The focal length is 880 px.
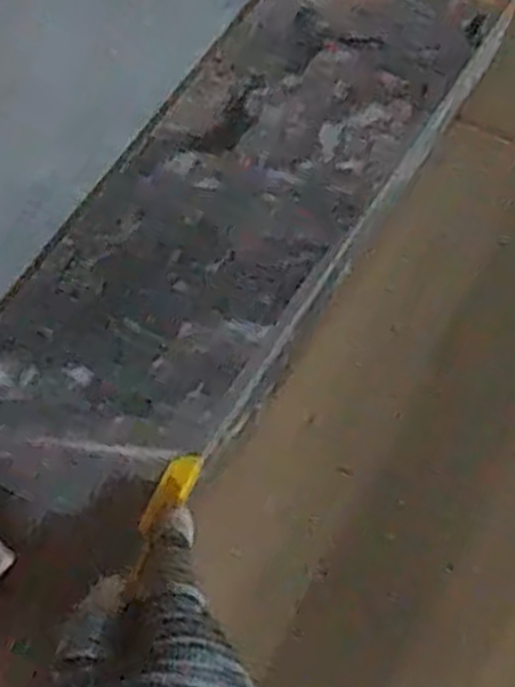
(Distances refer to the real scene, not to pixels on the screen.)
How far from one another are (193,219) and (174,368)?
8.9 centimetres

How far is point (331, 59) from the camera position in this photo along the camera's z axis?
53.0 centimetres

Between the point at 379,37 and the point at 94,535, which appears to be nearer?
the point at 94,535

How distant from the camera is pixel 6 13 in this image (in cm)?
54.8

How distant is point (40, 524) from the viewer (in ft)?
1.439

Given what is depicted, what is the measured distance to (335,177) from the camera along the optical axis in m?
0.504

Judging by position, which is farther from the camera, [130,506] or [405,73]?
[405,73]

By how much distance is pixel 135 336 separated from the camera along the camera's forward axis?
470 mm

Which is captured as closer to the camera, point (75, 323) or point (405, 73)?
point (75, 323)

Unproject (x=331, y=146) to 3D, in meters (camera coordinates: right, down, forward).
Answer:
(0.043, -0.116, 0.511)

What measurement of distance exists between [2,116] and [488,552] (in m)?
0.977

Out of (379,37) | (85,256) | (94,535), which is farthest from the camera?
(379,37)

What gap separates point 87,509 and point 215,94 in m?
0.256

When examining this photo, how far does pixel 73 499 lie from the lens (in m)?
0.443

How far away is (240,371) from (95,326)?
8.2cm

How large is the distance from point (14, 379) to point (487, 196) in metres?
1.168

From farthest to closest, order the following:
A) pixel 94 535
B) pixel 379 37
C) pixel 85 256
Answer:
pixel 379 37 > pixel 85 256 > pixel 94 535

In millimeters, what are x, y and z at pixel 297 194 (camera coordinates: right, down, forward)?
(23, -85, 498)

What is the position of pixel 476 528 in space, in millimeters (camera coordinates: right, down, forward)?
(311, 263, 1296)

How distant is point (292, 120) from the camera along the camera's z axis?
51.6 cm

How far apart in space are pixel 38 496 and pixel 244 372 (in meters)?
0.123

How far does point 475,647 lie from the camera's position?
1199 millimetres

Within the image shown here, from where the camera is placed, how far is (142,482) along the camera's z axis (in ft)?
1.457
